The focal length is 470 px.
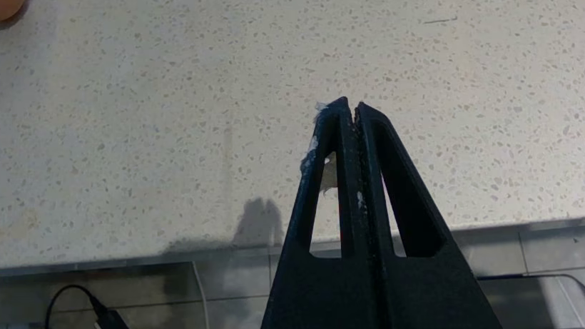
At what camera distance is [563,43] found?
1.060 feet

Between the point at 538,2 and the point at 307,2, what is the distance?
178mm

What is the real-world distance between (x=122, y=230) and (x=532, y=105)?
0.949 feet

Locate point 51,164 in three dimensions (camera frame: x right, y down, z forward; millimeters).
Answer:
(-166, -1, 322)

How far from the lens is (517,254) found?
3.556 ft

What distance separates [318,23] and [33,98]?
21.8cm

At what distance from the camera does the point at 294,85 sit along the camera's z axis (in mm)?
325

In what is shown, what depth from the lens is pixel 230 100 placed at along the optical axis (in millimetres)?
325

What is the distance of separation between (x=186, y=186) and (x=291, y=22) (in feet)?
0.476

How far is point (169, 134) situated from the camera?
321 millimetres

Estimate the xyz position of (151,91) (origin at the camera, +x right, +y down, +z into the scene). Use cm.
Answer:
(-10.2, -5.3, 33.2)

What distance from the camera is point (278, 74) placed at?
328 mm

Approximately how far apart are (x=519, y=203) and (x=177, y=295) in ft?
3.250

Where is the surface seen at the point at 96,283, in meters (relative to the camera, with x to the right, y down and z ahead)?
(-0.471, 0.285, 1.135)

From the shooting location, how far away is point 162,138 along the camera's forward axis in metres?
0.321

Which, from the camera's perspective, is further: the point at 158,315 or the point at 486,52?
the point at 158,315

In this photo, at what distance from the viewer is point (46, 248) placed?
0.997 ft

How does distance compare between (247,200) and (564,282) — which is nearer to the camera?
(247,200)

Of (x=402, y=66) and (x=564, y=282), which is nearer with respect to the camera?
(x=402, y=66)

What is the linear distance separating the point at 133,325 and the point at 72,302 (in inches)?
6.29

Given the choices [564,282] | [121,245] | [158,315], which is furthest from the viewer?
[158,315]

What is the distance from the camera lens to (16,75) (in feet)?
1.136

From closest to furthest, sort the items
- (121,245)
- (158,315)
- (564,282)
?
(121,245) → (564,282) → (158,315)
